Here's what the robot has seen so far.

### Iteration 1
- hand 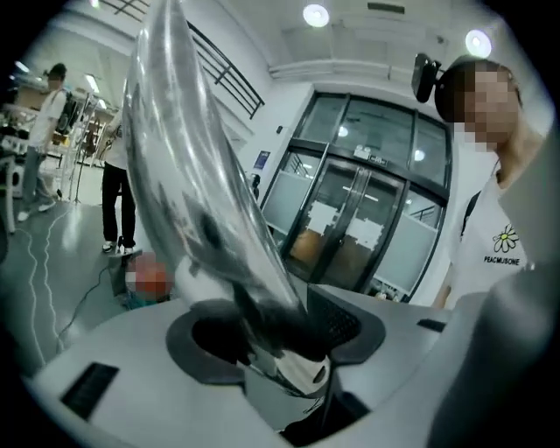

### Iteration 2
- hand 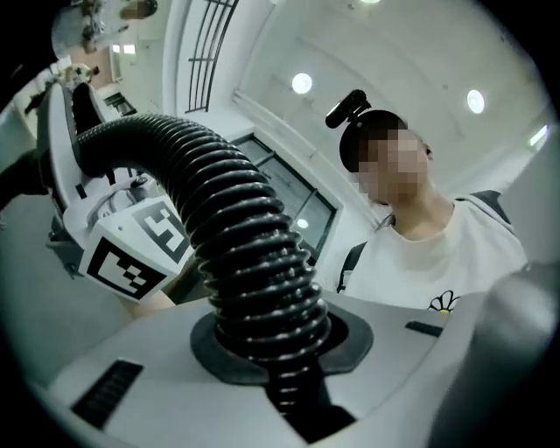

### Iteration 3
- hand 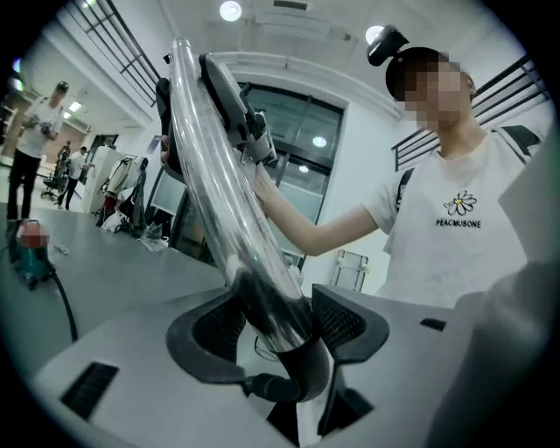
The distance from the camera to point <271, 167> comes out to 2.42 metres.
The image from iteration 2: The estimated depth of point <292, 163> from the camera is 3.63 metres.
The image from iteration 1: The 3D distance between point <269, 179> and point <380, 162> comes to 2.25 metres.
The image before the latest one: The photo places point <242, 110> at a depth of 3.33 metres.
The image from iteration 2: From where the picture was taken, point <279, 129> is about 3.32 metres away.
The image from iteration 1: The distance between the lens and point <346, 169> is 2.30 metres.
